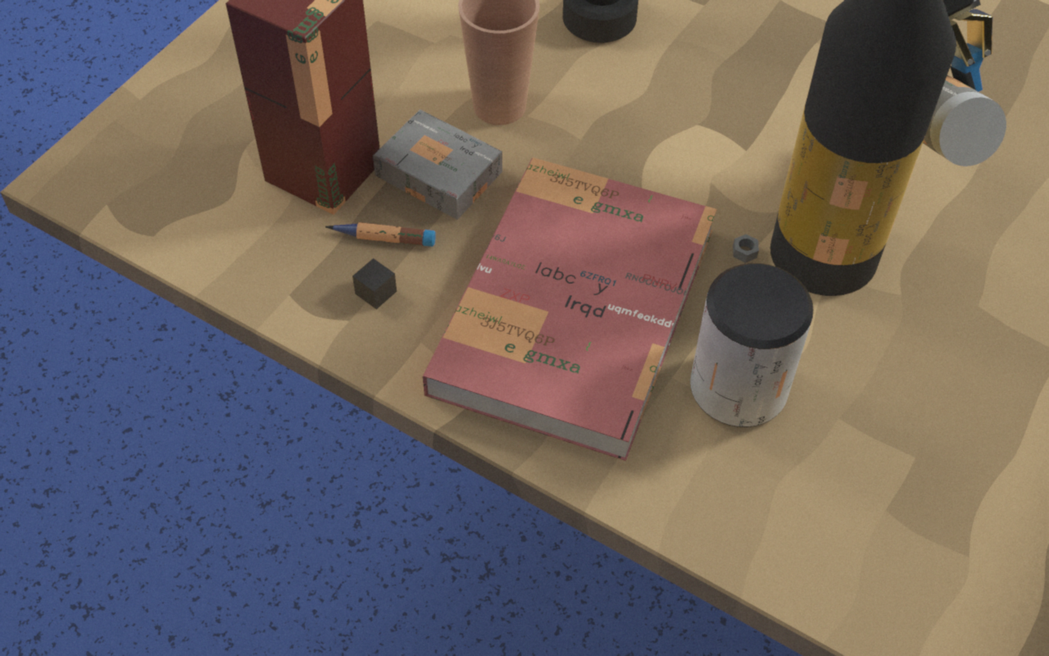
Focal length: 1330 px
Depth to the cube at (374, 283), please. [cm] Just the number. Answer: 104
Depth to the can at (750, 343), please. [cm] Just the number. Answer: 90
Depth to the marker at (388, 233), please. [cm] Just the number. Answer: 108
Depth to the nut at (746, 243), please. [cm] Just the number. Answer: 109
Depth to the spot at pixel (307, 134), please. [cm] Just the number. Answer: 104
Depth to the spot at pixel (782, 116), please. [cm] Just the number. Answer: 118
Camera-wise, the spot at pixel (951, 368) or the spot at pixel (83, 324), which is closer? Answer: spot at pixel (951, 368)
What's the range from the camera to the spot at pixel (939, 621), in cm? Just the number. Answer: 90
